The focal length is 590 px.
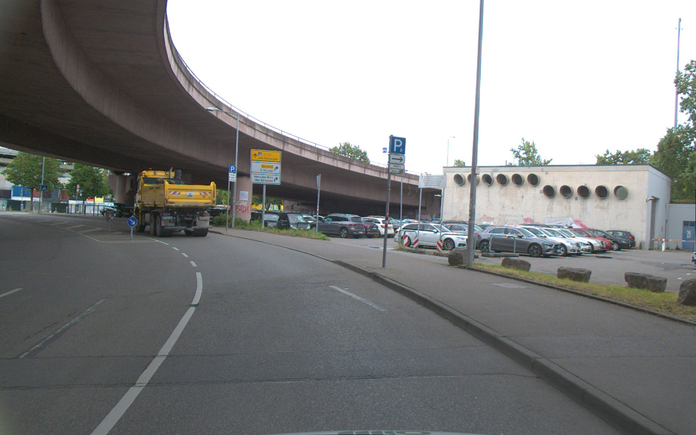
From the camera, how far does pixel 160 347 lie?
6.82m

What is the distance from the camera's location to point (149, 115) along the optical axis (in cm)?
4010

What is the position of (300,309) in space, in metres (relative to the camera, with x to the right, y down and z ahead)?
(-0.86, 1.47, 9.48)

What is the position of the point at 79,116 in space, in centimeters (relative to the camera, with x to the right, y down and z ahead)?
(-1560, -528, 3333)

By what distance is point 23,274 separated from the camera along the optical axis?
1412cm

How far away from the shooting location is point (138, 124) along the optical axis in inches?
1517

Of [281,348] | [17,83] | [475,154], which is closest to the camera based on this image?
[281,348]

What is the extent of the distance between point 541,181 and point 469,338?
162 feet

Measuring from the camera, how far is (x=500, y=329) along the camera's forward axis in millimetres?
7210

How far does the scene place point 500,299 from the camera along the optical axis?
9.80 meters

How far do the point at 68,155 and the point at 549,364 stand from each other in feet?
189

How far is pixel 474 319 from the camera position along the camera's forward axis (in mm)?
7884

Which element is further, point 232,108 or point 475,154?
point 232,108

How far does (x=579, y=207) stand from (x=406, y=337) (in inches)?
1912

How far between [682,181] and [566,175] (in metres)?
18.8

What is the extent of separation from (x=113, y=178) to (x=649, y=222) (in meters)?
54.5

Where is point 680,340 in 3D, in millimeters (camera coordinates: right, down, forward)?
(3750, 1384, 6717)

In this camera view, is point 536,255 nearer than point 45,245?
No

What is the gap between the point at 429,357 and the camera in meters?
6.30

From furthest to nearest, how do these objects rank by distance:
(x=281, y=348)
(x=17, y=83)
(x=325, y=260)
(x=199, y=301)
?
(x=17, y=83), (x=325, y=260), (x=199, y=301), (x=281, y=348)

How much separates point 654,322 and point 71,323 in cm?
799

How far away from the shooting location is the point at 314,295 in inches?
429

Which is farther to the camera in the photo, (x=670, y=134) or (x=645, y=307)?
(x=670, y=134)
